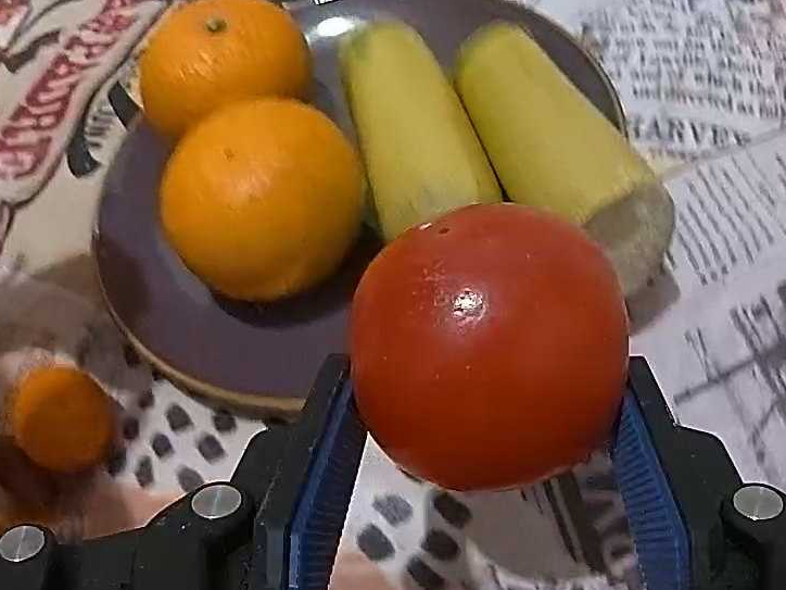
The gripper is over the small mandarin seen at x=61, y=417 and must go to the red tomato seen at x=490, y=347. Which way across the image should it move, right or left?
right

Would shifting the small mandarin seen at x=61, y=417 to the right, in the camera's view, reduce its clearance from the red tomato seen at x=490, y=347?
yes

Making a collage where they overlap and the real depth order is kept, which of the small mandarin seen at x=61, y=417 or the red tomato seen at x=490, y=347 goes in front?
the red tomato

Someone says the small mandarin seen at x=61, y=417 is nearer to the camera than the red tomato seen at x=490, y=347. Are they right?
no

